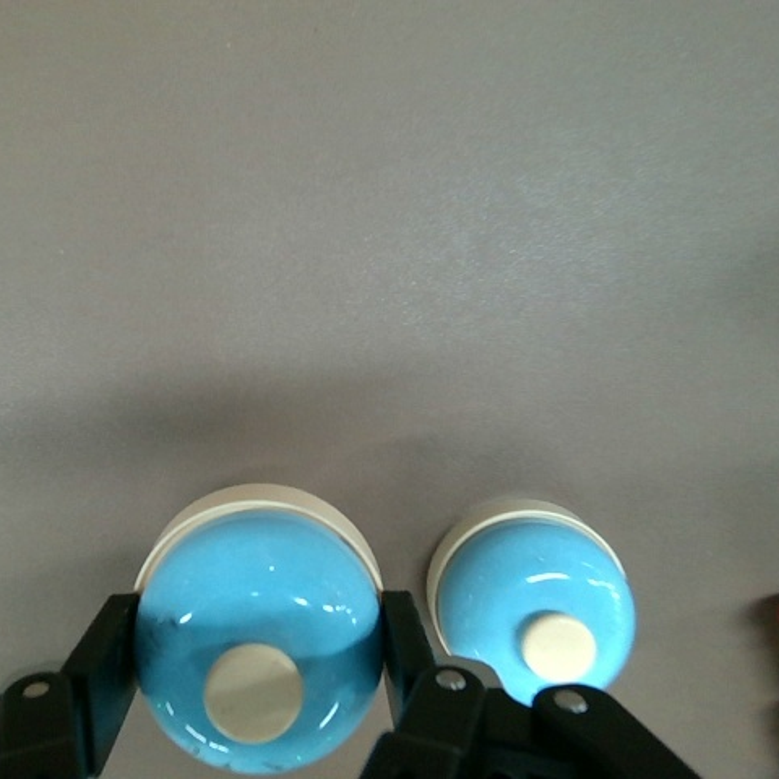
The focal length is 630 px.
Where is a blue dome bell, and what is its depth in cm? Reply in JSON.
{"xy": [257, 649], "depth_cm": 12.2}
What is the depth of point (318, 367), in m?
0.21
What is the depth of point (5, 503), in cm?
22.6
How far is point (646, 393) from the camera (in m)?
0.20
